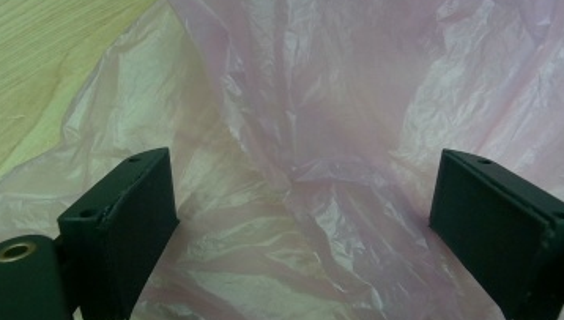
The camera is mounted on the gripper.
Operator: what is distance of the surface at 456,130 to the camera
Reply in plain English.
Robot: The distance from the camera to the surface at 456,130 is 4.1 in.
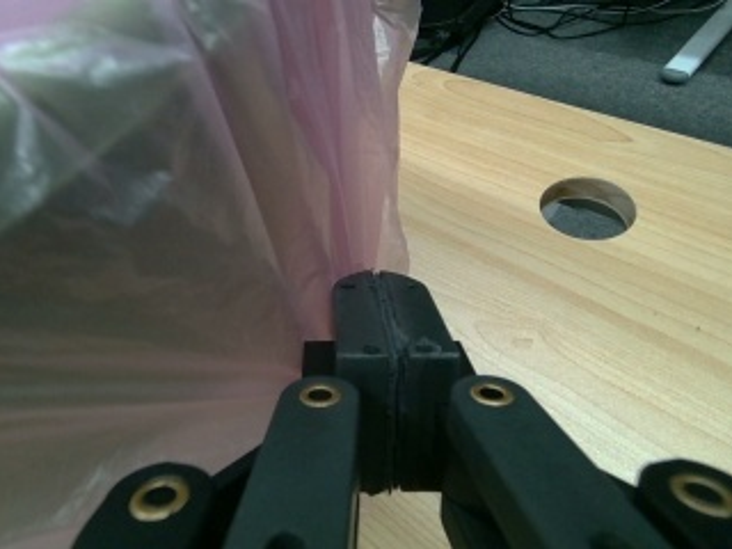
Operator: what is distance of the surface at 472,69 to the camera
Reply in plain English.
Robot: The distance from the camera to the surface at 472,69 is 60.6 in.
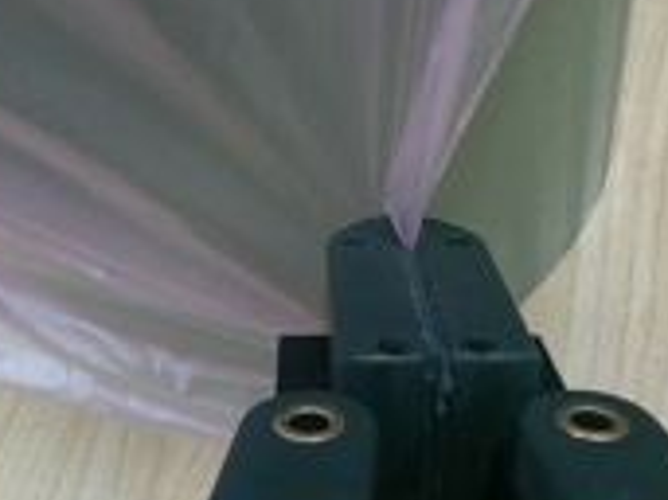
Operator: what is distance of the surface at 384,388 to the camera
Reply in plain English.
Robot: The distance from the camera to the surface at 384,388 is 3.3 in.
